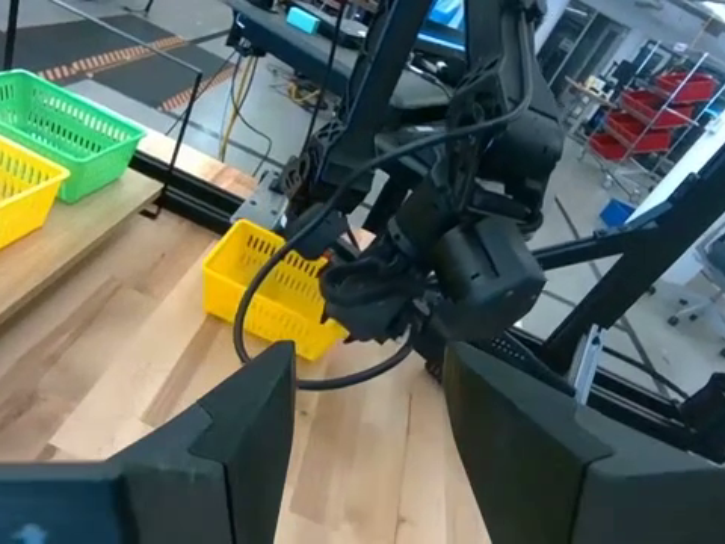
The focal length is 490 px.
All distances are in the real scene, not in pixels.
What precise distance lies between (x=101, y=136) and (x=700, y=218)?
63.7cm

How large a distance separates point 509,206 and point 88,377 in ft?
1.15

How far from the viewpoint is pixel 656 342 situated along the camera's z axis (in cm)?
324.5

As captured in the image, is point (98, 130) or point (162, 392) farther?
point (98, 130)

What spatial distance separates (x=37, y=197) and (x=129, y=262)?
0.13 m

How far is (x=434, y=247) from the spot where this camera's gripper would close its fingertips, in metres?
0.27

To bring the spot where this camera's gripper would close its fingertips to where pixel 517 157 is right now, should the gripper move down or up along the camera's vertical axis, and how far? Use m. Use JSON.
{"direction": "up", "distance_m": 0.098}

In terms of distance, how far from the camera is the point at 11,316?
1.263ft

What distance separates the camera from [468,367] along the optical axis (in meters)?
0.09

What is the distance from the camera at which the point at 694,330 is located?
143.67 inches

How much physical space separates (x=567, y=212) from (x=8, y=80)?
156.21 inches

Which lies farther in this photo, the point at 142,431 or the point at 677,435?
the point at 677,435

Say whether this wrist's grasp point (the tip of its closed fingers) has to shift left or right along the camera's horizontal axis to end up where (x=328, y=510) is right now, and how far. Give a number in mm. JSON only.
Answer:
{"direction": "left", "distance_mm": 29}

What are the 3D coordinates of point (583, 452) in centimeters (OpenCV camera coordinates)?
(2.7, 2.2, 6.2)

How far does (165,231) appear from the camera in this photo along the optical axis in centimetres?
56.2

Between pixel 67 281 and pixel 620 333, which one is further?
pixel 620 333

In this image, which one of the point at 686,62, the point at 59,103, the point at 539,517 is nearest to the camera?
the point at 539,517

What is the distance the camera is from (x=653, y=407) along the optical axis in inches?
28.31

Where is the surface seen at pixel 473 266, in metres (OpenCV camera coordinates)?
(0.074, -0.003, 0.337)

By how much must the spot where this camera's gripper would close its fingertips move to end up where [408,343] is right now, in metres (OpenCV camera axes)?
(0.037, 0.042, 0.317)

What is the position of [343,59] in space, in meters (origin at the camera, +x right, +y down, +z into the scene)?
(-0.041, -0.440, 1.015)

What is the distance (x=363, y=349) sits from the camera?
1.835 feet

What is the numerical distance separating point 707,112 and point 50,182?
5.08m

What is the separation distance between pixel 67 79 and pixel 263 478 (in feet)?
10.48

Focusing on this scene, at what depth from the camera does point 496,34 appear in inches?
14.12

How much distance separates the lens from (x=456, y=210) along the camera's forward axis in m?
0.35

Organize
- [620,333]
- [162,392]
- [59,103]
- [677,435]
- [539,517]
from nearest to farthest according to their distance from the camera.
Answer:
[539,517]
[162,392]
[59,103]
[677,435]
[620,333]
